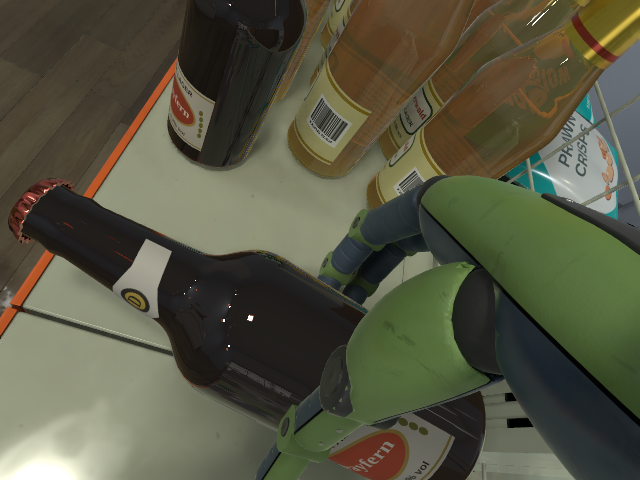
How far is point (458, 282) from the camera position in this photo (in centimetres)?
8.0

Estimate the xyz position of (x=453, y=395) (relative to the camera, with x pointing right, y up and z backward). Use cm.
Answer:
(3.0, -3.5, -8.6)

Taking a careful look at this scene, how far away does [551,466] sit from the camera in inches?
8.11

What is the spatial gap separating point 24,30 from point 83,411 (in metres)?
1.719

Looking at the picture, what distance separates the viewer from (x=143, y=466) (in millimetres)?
207

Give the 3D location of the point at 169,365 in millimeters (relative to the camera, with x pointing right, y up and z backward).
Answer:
(-93, -77, -233)

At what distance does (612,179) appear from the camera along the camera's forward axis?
0.525m

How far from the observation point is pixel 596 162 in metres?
0.504

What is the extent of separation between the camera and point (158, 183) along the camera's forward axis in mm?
282

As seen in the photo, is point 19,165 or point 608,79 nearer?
point 19,165

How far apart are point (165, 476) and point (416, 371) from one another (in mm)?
193

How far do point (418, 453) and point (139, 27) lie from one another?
6.348ft

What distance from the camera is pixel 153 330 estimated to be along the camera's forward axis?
0.238 m

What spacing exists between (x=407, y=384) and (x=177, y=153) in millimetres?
270

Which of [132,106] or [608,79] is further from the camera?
[608,79]

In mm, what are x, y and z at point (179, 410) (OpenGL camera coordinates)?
(-84, -102, -225)

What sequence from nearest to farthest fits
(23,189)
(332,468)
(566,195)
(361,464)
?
(361,464)
(332,468)
(566,195)
(23,189)

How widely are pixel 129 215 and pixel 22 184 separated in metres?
1.179

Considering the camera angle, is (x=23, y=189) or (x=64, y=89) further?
(x=64, y=89)

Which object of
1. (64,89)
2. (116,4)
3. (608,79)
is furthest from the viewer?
(608,79)

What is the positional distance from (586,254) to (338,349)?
79mm

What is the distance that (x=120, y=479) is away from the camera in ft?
0.657

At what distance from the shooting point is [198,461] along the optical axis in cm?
21.9
